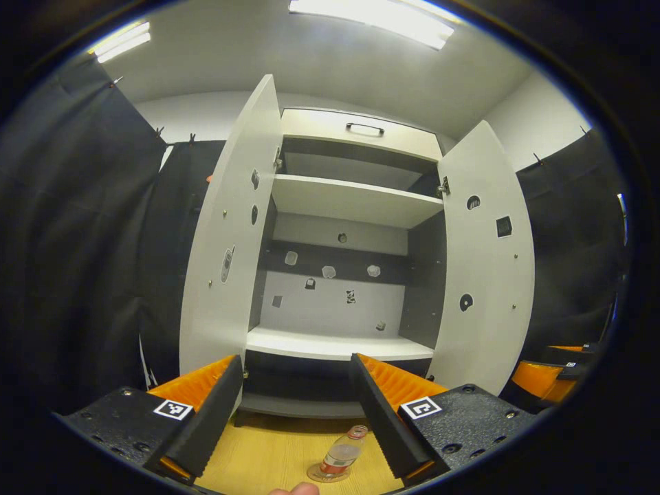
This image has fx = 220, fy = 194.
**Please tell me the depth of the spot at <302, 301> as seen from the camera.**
I'd say 72 cm.

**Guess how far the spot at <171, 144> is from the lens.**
That's 95 cm.

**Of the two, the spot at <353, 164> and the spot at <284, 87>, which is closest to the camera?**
Going with the spot at <353, 164>.

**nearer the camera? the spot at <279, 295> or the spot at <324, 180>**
The spot at <324, 180> is closer to the camera.

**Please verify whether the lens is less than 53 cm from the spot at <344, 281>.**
No.

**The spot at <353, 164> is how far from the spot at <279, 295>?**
Best guess: 55 cm.

